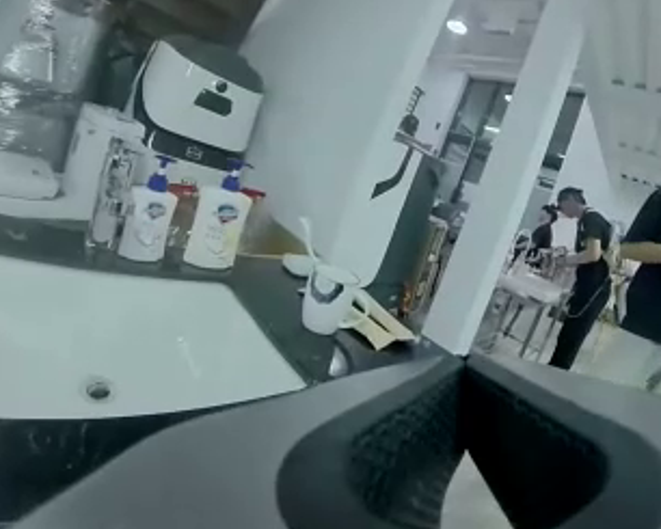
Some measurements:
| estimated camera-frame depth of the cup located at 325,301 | 0.5 meters |
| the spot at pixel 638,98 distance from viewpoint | 1.9 meters |
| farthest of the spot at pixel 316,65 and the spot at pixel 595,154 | The spot at pixel 595,154 |
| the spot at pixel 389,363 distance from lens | 0.5 meters |
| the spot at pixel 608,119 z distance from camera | 2.5 meters |
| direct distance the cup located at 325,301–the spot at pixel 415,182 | 1.3 meters |
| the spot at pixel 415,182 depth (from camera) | 1.7 meters |
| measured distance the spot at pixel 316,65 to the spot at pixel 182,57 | 0.6 meters |
